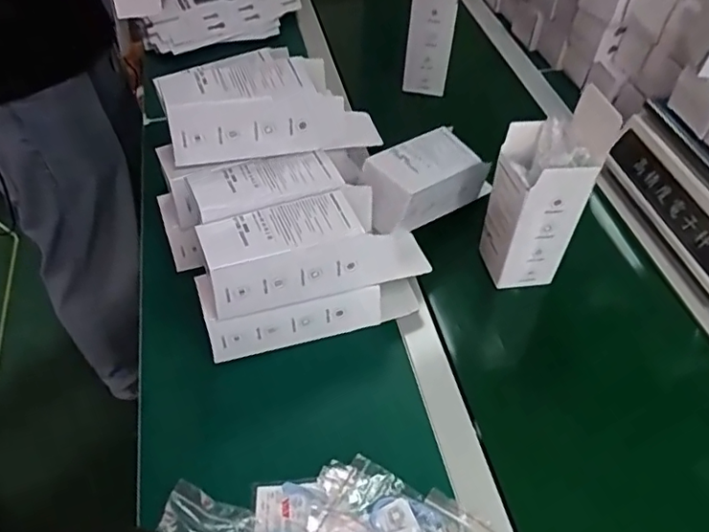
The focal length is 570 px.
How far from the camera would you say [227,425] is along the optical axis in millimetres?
625

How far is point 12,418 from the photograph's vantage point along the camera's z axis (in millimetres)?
1563

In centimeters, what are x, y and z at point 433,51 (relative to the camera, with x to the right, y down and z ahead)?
(12.4, -33.8, 90.2)

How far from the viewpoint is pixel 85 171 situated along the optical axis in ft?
3.005

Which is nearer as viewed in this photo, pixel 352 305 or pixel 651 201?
pixel 352 305

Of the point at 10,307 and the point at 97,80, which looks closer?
the point at 97,80

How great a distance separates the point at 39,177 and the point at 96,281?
256 mm

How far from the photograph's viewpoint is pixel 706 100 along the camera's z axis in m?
0.684

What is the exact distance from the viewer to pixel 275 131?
0.642m

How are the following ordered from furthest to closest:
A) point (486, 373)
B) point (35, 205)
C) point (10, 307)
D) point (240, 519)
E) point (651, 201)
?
point (10, 307)
point (35, 205)
point (486, 373)
point (651, 201)
point (240, 519)

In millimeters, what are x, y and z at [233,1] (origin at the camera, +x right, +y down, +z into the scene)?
(-231, -506, 1097)

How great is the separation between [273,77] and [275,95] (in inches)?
1.04

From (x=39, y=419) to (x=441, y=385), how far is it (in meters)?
1.306

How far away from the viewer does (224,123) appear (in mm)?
612

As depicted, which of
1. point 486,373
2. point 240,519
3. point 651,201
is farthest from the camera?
point 486,373

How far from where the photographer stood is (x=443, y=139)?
73.5 cm

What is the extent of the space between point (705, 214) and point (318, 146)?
0.470m

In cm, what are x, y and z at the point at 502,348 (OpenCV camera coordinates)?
(22.6, 12.6, 87.5)

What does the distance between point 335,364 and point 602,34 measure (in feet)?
2.086

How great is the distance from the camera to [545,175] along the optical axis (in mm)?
581

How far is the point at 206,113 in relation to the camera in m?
0.597

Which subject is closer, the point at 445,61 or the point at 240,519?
the point at 240,519

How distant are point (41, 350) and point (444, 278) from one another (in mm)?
1255
